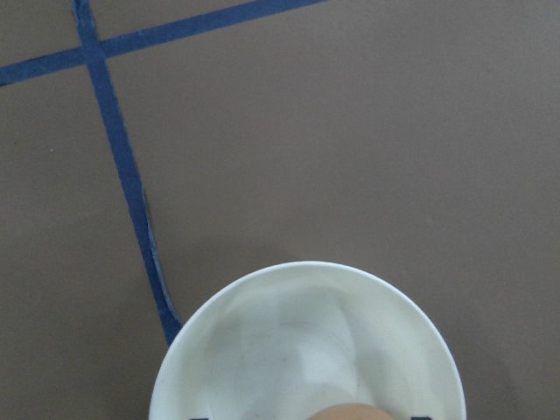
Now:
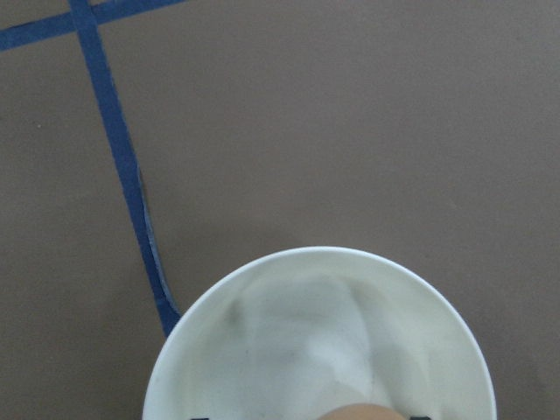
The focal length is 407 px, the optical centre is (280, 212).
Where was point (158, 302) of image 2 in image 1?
[161, 312]
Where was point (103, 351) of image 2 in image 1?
[109, 357]
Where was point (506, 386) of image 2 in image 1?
[480, 388]
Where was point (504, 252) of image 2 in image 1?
[477, 265]
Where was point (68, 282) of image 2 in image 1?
[77, 293]
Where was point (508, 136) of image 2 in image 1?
[480, 158]
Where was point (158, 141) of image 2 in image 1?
[161, 164]
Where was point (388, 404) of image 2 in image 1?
[373, 404]
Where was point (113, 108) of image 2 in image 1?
[120, 134]
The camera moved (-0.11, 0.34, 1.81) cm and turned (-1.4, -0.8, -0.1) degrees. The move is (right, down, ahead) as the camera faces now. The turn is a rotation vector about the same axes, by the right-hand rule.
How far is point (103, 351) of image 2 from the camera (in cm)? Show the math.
In image 1: (109, 357)
Lens distortion: small
With the camera's turn undone = (109, 357) rotated by (1.4, 0.8, 0.1) degrees = (117, 345)
Shift in x = 117 - 103 = 14 px
Pixels from centre = 117 - 280 = -163 px
Depth = (focal length * move right - pixels from centre * move ahead) / shift = (407 * (-0.11) - (-163) * 1.81) / 14 = (-44.77 - (-295.03)) / 14 = 250.26 / 14 = 17.9 cm
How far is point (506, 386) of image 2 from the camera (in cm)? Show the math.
In image 1: (480, 388)
Lens distortion: small
With the camera's turn undone = (480, 388) rotated by (1.4, 0.8, 0.1) degrees = (485, 378)
Shift in x = 485 - 506 = -21 px
Pixels from centre = 485 - 280 = 205 px
Depth = (focal length * move right - pixels from centre * move ahead) / shift = (407 * (-0.11) - 205 * 1.81) / (-21) = (-44.77 - 371.05) / (-21) = -415.82 / (-21) = 19.8 cm
